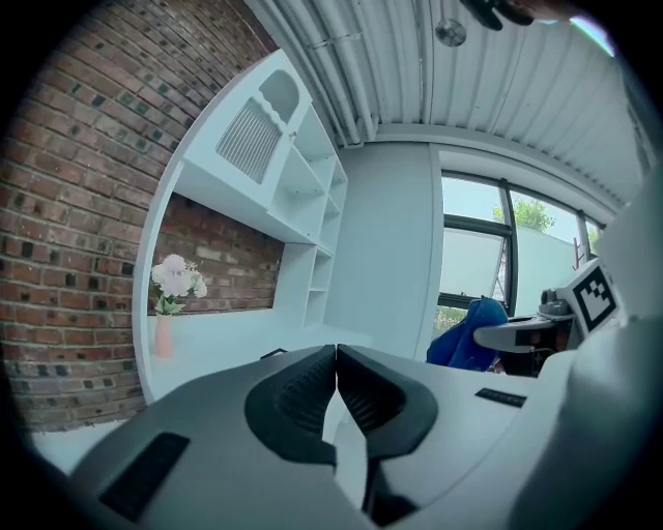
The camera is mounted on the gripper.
From the camera, how far is the spot at pixel <474, 325>, in inches? The camera is 6 in from the spot at pixel <474, 325>.
Compute the depth of the spot at pixel <201, 354> in camera coordinates. Give it in inches. 15 in.
From the camera, how far is the spot at pixel <379, 201>, in inches? Around 54 in.
Judging from the image, how far is the spot at pixel <238, 340> from the spot at pixel <247, 273>, in inches? roughly 15 in
